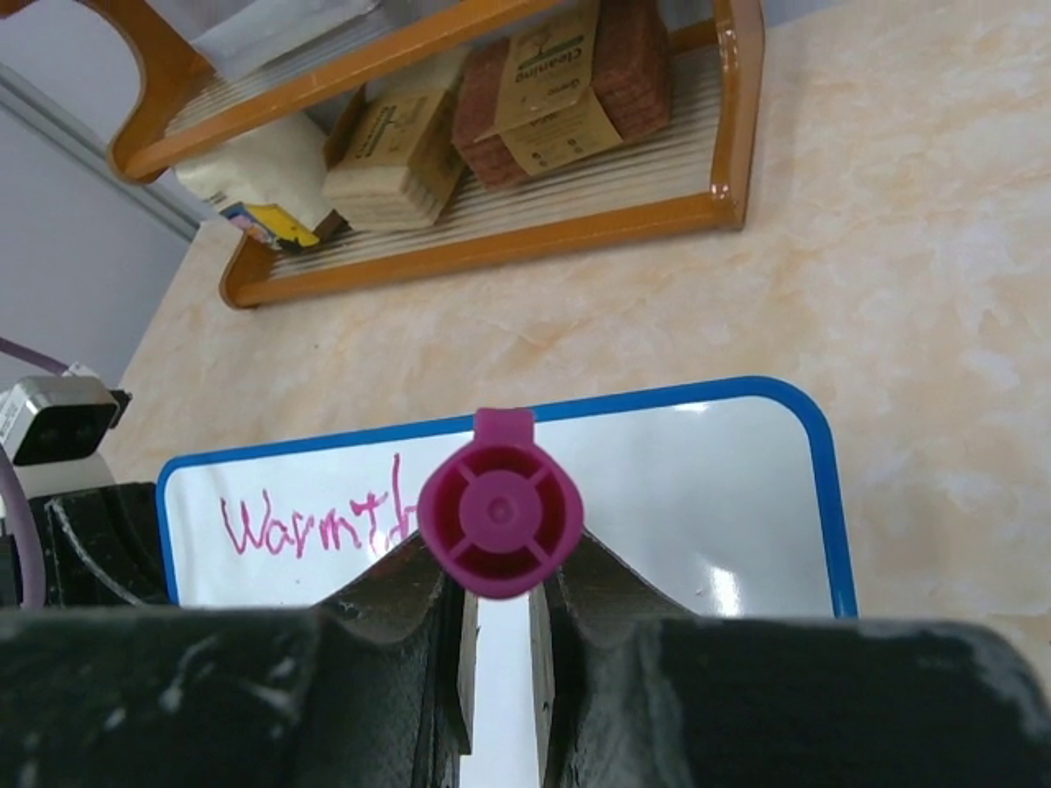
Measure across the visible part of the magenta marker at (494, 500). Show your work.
Physical size ~ 1.8 cm
Endpoints: (460, 449), (545, 577)
Size in pixels = sqrt((545 - 460)**2 + (577 - 449)**2) = 154 px
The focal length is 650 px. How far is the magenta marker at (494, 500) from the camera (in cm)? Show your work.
Depth = focal length * physical size / size in pixels = 650 * 1.8 / 154 = 7.6 cm
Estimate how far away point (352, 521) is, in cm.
25.4
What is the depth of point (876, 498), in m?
0.280
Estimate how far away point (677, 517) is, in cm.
19.3
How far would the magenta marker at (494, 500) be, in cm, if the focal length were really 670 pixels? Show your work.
Depth = focal length * physical size / size in pixels = 670 * 1.8 / 154 = 7.8 cm
